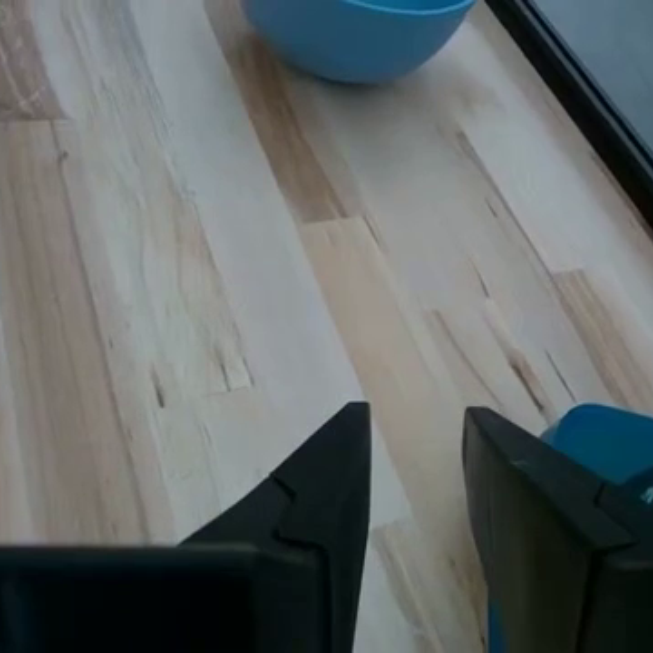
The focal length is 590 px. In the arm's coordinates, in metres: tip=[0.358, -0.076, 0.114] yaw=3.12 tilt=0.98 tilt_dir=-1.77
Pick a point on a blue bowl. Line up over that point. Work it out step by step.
Blue bowl: pixel (358, 42)
Going straight down, the gripper lands at: (302, 576)
Gap right in the image ≈ 0.003 m
Gap up in the image ≈ 0.251 m
Image right, in the arm's axes = (cos(yaw), sin(yaw)) = (cos(3.12), sin(3.12)) = (-1.000, 0.022)
Image up, in the arm's axes = (-sin(yaw), cos(yaw)) = (-0.022, -1.000)
Move = gap right · image right + gap up · image up = 0.003 · (-1.000, 0.022) + 0.251 · (-0.022, -1.000) = (-0.009, -0.251) m
Goal = tip + move = (0.358, -0.076) + (-0.009, -0.251) = (0.349, -0.327) m
Distance to move = √((-0.009)² + (-0.251)²) = 0.251 m
Lined up before moving (within 0.02 m)? 0.251 ≥ 0.02, so no
